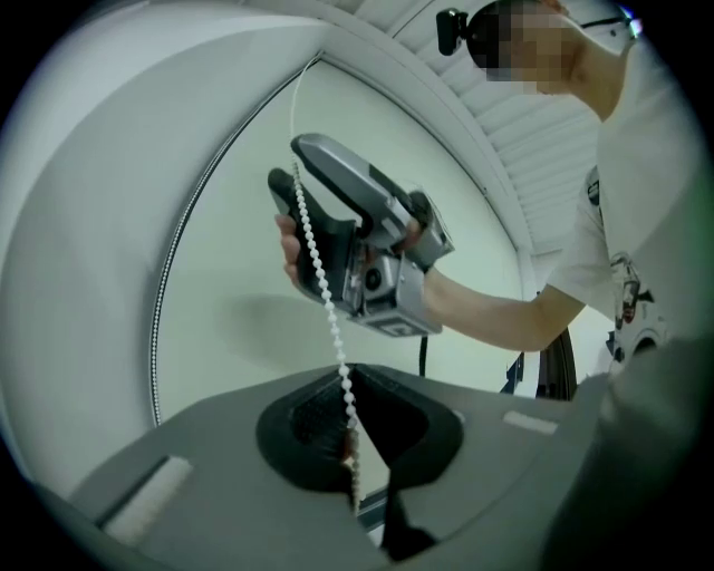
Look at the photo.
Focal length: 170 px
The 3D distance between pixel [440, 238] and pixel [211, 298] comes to 27.0 cm.
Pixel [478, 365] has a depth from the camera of 54.8 cm.
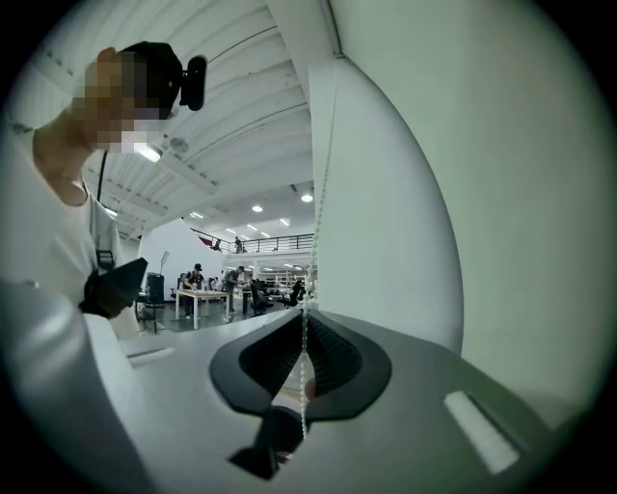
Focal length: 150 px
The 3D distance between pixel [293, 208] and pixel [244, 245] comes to 237.1 cm.
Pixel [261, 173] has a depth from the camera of 177.6 cm.
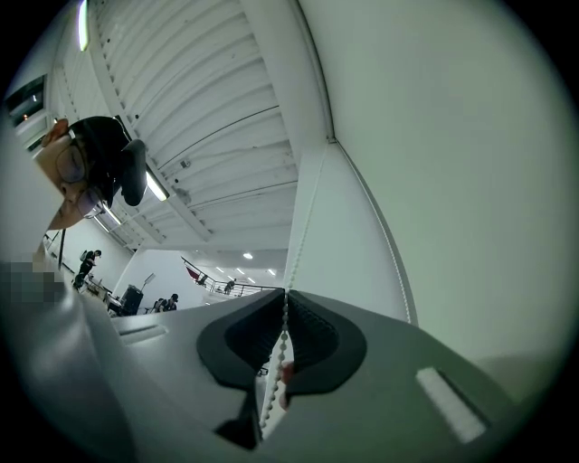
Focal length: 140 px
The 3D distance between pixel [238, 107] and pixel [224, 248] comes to 183.8 cm.
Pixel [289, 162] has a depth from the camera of 117.2 cm.
